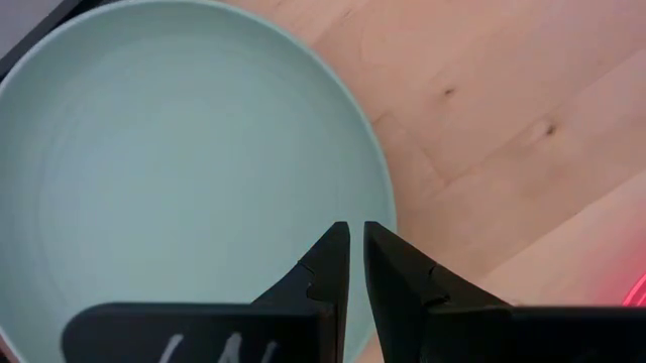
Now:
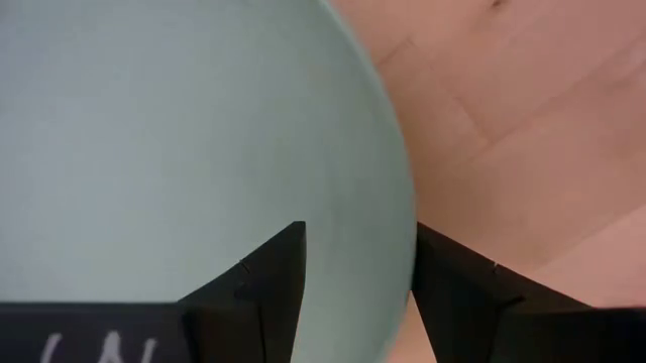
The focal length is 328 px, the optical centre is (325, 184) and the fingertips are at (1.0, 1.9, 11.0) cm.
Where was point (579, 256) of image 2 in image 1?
[509, 269]
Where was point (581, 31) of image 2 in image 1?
[501, 114]
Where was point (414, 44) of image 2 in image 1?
[393, 116]
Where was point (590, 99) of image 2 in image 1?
[509, 158]
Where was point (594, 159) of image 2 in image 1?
[513, 200]
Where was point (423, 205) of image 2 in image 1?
[401, 225]
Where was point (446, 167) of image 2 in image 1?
[417, 199]
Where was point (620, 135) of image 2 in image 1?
[529, 184]
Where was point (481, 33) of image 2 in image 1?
[439, 110]
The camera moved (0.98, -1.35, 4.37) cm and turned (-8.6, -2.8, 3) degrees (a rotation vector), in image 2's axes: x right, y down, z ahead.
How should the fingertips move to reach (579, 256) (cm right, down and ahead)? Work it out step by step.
In image 1: (509, 269)
Lens distortion: small
Without the rotation = (509, 269) rotated by (8.6, 2.8, -3) degrees = (529, 210)
Parallax in x = 529 − 579 = -50 px
Pixels from centre = 529 − 325 = 204 px
Depth = (focal length × move right − pixels from centre × move ahead) ÷ parallax = (328 × 0.98 − 204 × 4.37) ÷ (-50) = (321.44 − 891.48) ÷ (-50) = -570.04 ÷ (-50) = 11.4 cm
Right of the camera ≈ 9.0 cm
Down from the camera ≈ 2.5 cm
Offset = (right, down, depth) − fingertips = (9.0, 2.5, 11.4) − (1.0, 1.9, 11.0) = (8.0, 0.6, 0.4) cm
Between the fingers? no
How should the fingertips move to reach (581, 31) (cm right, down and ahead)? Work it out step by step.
In image 1: (501, 114)
Lens distortion: small
Without the rotation = (501, 114) rotated by (8.6, 2.8, -3) degrees = (526, 47)
Parallax in x = 526 − 581 = -55 px
Pixels from centre = 526 − 325 = 201 px
Depth = (focal length × move right − pixels from centre × move ahead) ÷ parallax = (328 × 0.98 − 201 × 4.37) ÷ (-55) = (321.44 − 878.37) ÷ (-55) = -556.93 ÷ (-55) = 10.1 cm
Right of the camera = (x − centre x) × depth ÷ focal length = (581 − 325) × 10.1 ÷ 328 = 7.9 cm
Down from the camera = (y − centre y) × depth ÷ focal length = (31 − 184) × 10.1 ÷ 328 = -4.7 cm
Offset = (right, down, depth) − fingertips = (7.9, -4.7, 10.1) − (1.0, 1.9, 11.0) = (6.9, -6.6, -0.9) cm
Between the fingers? no
